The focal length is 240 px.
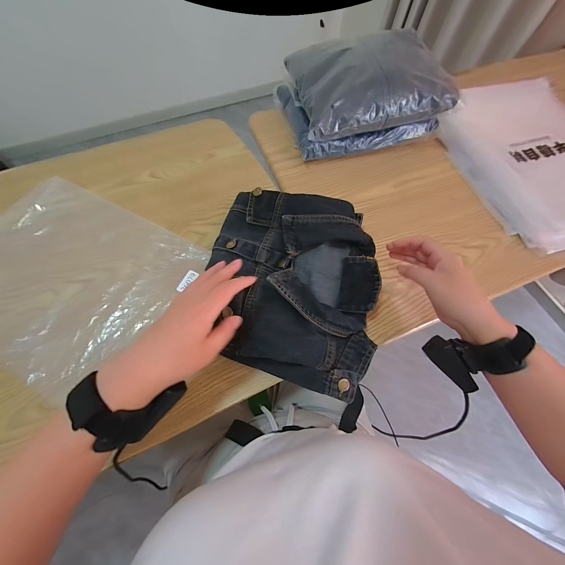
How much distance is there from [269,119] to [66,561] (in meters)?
1.390

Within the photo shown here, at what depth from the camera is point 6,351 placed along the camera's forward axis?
0.350 meters

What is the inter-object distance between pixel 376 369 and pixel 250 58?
2356mm

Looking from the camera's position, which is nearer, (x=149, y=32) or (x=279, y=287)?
(x=279, y=287)

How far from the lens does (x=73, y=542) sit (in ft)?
2.509

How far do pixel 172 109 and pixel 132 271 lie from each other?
2224 mm

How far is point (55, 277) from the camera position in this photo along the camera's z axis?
0.399 metres

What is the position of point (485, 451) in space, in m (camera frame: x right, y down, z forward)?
(0.786, 0.653, 0.939)

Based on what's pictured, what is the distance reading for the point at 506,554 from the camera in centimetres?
15.1

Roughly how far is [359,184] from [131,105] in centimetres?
229.7

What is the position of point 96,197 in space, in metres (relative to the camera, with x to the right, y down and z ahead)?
(-0.359, -0.164, 0.474)

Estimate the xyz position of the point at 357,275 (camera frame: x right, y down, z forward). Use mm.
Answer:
(110, -10, 358)

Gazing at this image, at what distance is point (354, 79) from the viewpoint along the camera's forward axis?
0.444 meters

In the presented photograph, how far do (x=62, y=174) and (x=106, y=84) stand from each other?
6.752ft

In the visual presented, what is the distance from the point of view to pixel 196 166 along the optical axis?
0.514 m

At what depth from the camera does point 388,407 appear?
41.97 inches

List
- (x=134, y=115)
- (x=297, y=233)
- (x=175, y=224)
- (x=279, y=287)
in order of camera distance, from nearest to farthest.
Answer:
1. (x=279, y=287)
2. (x=297, y=233)
3. (x=175, y=224)
4. (x=134, y=115)

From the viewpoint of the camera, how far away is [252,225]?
40.8cm

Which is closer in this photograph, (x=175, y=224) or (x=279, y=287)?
(x=279, y=287)

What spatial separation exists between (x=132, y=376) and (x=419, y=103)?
23.91 inches

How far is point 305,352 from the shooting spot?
303 millimetres

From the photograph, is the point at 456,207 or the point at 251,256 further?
the point at 456,207

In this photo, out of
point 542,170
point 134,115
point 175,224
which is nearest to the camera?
point 175,224
